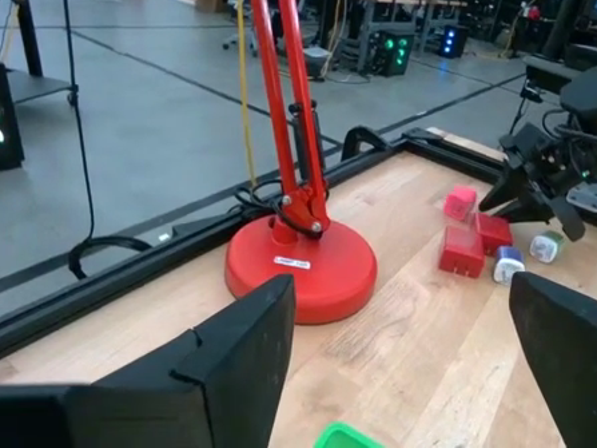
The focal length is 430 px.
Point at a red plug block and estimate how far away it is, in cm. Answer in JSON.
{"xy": [462, 258], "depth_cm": 46.8}
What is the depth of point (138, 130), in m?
2.591
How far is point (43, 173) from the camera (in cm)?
200.3
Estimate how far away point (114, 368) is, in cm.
29.9
